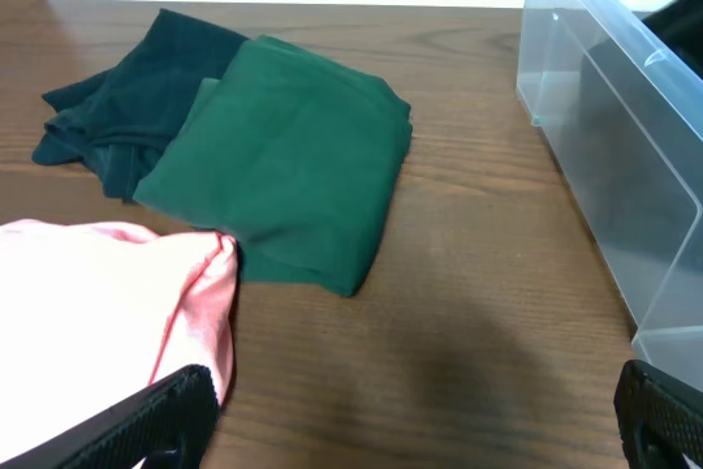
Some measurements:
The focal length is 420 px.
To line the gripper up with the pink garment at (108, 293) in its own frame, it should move 14.2 cm left and 4.1 cm down.
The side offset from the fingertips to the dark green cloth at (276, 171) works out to 7.2 cm left.
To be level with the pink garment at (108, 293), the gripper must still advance 9.7 cm.
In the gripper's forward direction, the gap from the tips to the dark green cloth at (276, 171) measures 15.9 cm.
